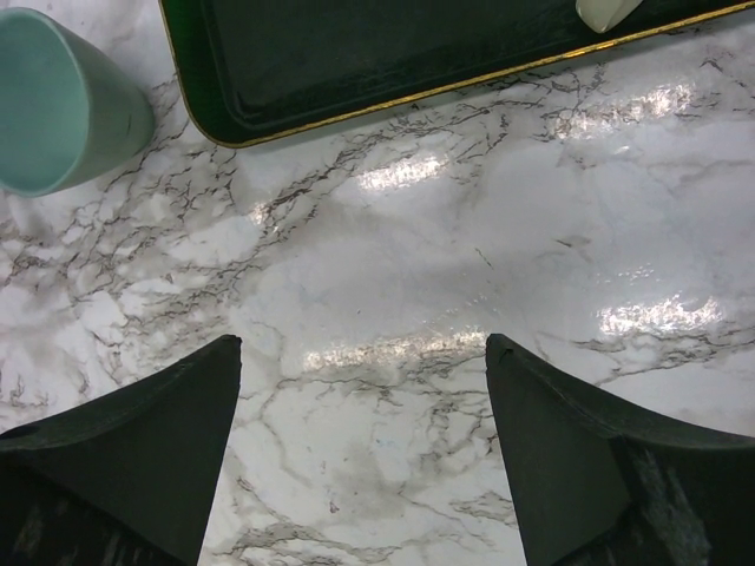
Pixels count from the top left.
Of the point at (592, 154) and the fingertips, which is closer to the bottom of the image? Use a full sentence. The fingertips are nearer the bottom of the image than the point at (592, 154).
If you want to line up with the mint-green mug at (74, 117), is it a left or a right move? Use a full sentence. In the photo, the mint-green mug at (74, 117) is found to the left of the gripper.
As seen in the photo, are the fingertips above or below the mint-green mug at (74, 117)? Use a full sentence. The fingertips appear below the mint-green mug at (74, 117) in the photo.
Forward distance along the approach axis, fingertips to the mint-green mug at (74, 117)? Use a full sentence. To be level with the mint-green mug at (74, 117), the gripper must still advance 17.9 centimetres.
